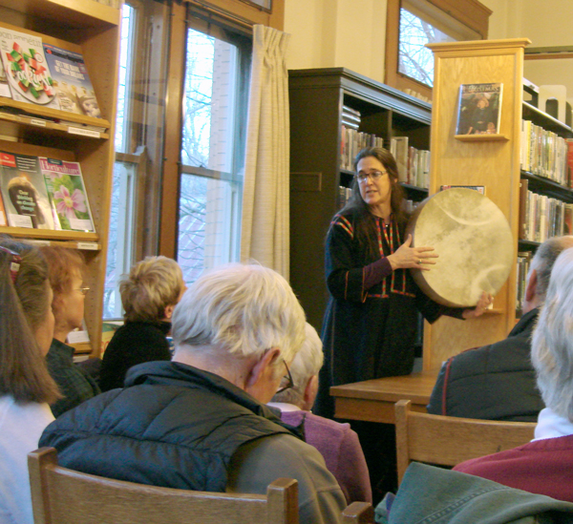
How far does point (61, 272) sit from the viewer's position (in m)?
1.93

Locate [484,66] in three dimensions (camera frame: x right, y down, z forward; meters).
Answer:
(0.98, -0.97, 3.35)

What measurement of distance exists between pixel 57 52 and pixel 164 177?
970mm

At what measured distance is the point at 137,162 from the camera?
11.3 feet

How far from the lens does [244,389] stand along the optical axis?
3.74ft

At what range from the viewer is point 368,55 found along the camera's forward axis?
490 centimetres

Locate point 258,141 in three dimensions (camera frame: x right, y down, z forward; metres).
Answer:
(-0.16, -0.69, 3.86)

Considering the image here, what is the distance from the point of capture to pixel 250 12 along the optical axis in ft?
13.1

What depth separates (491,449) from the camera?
1229 millimetres

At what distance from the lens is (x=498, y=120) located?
3287 mm

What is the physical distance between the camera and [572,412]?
3.03 ft

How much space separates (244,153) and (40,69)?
1.66m

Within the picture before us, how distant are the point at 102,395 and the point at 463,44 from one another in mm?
2915

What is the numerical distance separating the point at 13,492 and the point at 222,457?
1.91 ft

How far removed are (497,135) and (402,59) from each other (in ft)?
7.72

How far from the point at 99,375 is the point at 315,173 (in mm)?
2183

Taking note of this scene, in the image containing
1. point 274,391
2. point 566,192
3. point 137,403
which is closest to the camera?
point 137,403

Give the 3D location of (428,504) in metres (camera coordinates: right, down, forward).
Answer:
(0.15, 0.25, 0.70)

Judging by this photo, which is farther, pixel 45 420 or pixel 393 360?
pixel 393 360

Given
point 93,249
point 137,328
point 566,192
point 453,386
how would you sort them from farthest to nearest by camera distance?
point 566,192 > point 93,249 > point 137,328 > point 453,386

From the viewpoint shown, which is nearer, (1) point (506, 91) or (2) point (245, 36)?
(1) point (506, 91)

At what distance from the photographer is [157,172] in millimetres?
3523

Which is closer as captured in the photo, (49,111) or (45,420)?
(45,420)
